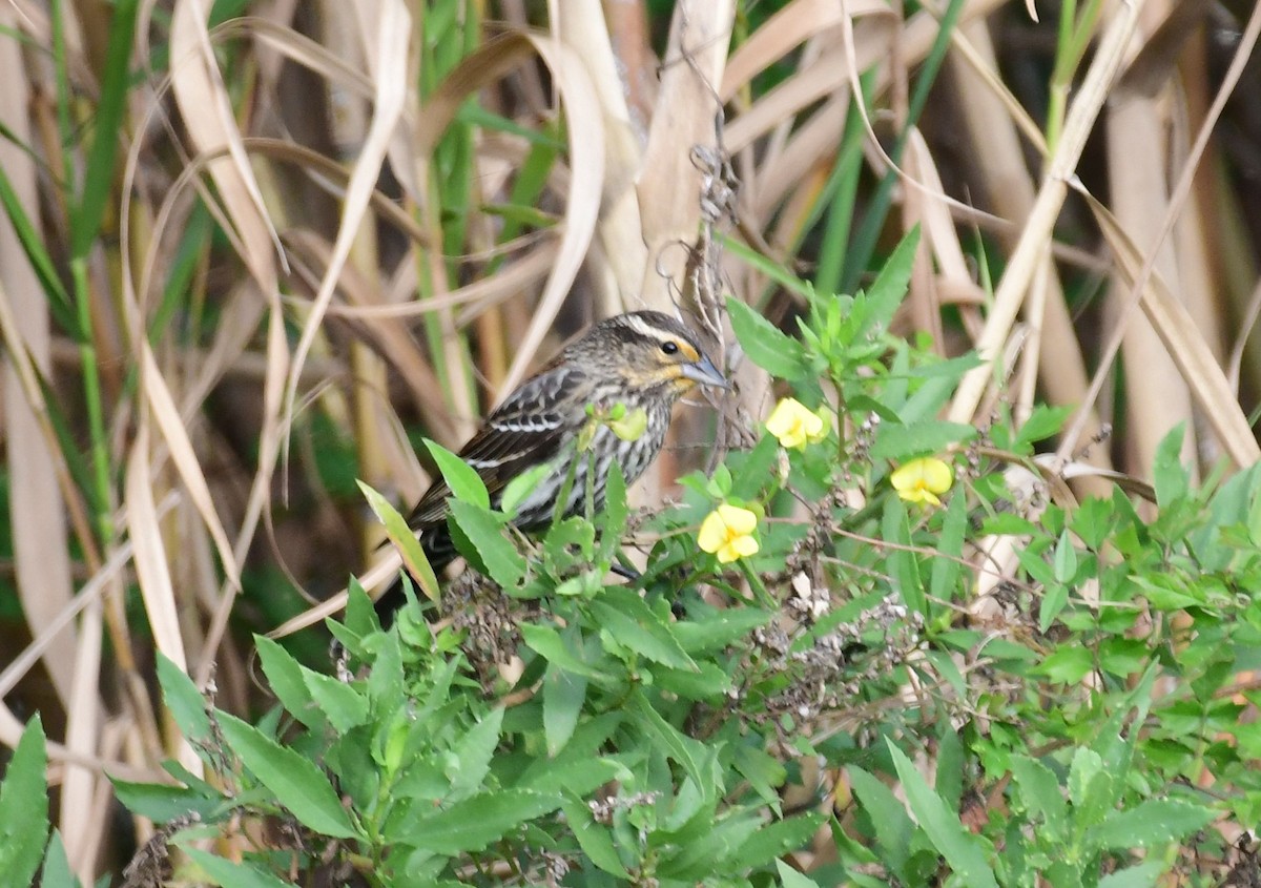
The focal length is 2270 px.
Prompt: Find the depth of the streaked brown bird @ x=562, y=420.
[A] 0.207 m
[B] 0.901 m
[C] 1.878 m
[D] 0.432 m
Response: B

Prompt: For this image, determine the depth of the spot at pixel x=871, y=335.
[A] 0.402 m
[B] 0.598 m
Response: B

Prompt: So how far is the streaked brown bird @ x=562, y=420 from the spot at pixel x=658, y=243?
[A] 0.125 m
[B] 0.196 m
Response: B

